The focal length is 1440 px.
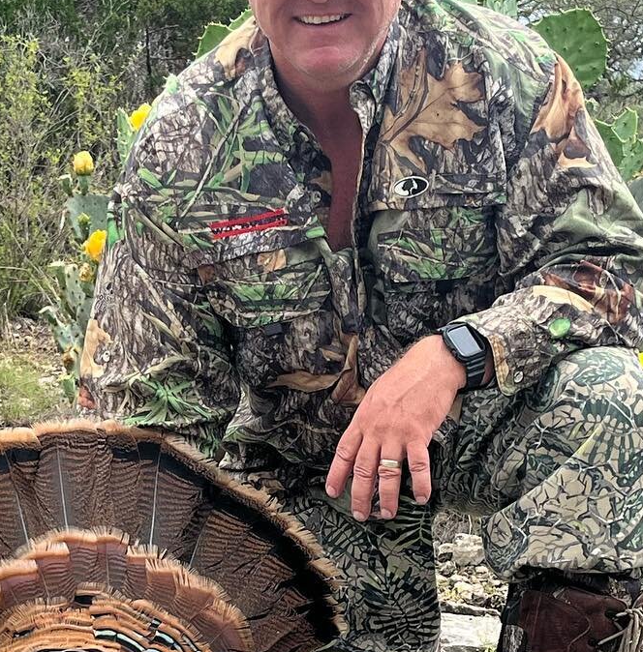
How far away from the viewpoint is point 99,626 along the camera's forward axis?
2920mm

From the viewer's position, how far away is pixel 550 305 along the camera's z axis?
323 centimetres

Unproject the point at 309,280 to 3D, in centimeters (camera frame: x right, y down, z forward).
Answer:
(-3, -11, 347)

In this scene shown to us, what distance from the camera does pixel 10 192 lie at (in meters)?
9.33

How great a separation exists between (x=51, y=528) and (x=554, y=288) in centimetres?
123

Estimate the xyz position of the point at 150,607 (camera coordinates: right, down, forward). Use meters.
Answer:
(-0.36, 0.59, 2.97)

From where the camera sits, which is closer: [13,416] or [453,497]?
[453,497]

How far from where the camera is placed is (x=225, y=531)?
307 centimetres

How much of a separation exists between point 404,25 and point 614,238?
72 centimetres

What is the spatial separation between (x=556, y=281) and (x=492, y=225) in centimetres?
25

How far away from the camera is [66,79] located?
416 inches

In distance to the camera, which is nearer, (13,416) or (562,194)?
(562,194)

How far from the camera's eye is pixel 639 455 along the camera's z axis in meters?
3.18

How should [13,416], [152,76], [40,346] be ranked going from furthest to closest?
[152,76] > [40,346] > [13,416]

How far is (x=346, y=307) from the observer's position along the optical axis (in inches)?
138

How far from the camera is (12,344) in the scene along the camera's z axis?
8035 mm

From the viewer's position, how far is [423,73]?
347 cm

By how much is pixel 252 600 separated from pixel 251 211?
95 cm

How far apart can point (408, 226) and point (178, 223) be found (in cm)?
55

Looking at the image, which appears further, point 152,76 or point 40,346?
point 152,76

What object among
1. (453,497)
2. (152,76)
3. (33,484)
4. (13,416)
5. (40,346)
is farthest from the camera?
(152,76)

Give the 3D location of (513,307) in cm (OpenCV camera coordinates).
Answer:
(42, -4, 322)

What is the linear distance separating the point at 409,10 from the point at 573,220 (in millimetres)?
677
